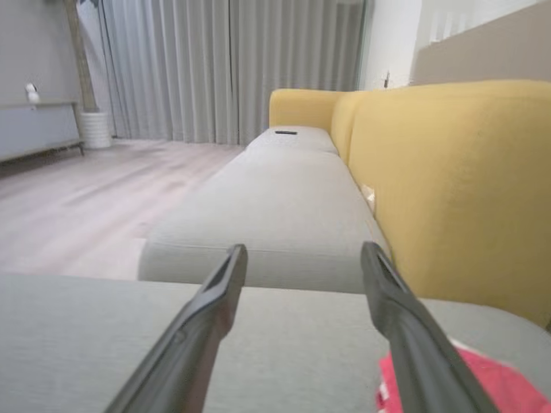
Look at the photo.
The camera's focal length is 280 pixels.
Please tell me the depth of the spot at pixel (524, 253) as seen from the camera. about 0.45 meters
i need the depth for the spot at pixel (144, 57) about 3.53 meters
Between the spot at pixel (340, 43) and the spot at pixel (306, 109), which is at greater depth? the spot at pixel (340, 43)
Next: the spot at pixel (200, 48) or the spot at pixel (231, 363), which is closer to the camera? the spot at pixel (231, 363)
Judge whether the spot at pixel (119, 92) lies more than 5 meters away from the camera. no
